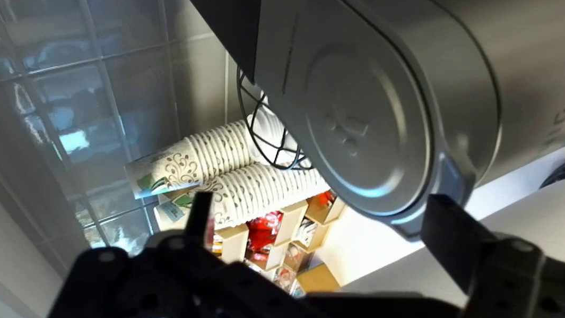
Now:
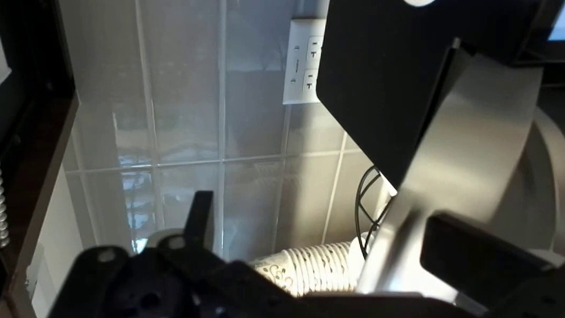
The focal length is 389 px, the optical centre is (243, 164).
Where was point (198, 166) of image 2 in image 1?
[76, 68]
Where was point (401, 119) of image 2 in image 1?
[243, 9]
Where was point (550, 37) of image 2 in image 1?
out of view
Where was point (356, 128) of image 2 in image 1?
[213, 16]
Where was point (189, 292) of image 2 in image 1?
on the gripper
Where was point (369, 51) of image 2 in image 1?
out of view
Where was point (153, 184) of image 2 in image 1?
[31, 95]
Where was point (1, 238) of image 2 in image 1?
out of view
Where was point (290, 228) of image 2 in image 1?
[191, 113]
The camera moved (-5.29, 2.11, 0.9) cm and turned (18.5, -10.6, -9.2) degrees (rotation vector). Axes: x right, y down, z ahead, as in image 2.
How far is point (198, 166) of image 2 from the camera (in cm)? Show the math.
In image 1: (76, 68)
Lens distortion: small
With the camera's turn undone = (76, 68) rotated by (-18.5, 10.6, 9.2) degrees = (166, 179)
Disparity in x = 166 - 198 = -32 px
Pixels from centre = 166 - 243 = -77 px
Depth = (focal length * move right - pixels from centre * move ahead) / disparity = (389 * (-5.29) - (-77) * 0.9) / (-32) = (-2057.81 - (-69.3)) / (-32) = -1988.51 / (-32) = 62.1 cm
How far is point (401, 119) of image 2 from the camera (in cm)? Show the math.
In image 1: (243, 9)
Lens distortion: small
With the camera's turn undone = (243, 9) rotated by (-18.5, 10.6, 9.2) degrees = (328, 148)
Disparity in x = 328 - 401 = -73 px
Pixels from centre = 328 - 243 = 85 px
Depth = (focal length * move right - pixels from centre * move ahead) / disparity = (389 * (-5.29) - 85 * 0.9) / (-73) = (-2057.81 - 76.5) / (-73) = -2134.31 / (-73) = 29.2 cm
